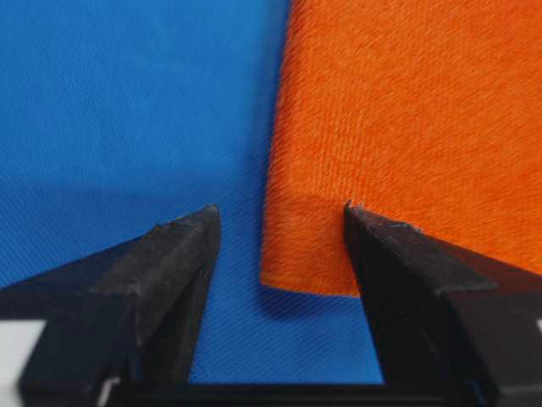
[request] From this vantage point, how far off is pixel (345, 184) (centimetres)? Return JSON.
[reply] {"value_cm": 17.5}
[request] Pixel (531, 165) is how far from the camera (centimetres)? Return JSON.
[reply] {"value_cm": 17.8}
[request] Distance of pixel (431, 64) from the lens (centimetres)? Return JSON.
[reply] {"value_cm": 17.5}
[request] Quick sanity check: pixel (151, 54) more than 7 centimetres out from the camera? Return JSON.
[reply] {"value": true}
